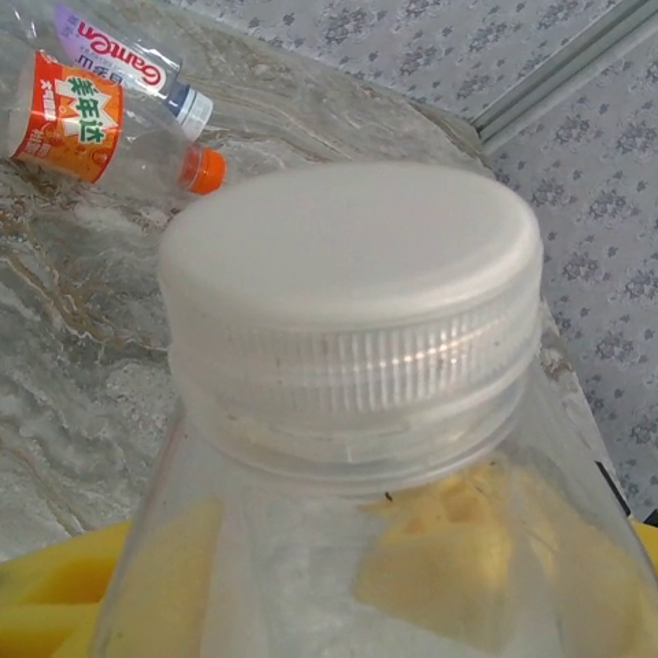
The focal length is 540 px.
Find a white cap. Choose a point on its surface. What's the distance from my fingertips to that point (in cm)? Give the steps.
Where the fingertips would meet: at (389, 532), depth: about 9.3 cm
White cap: at (193, 115), depth: about 34.9 cm
Ahead = object depth - fingertip depth = 34.9 - 9.3 = 25.6 cm
Right of the fingertips: about -12.4 cm
Down from the fingertips: about -17.5 cm
Straight-line distance = sqrt(ahead^2 + right^2 + down^2) = sqrt(25.6^2 + (-12.4)^2 + (-17.5)^2) = 33.4 cm
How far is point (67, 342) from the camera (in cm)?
28.1
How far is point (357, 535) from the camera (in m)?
0.074
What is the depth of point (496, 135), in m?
0.785
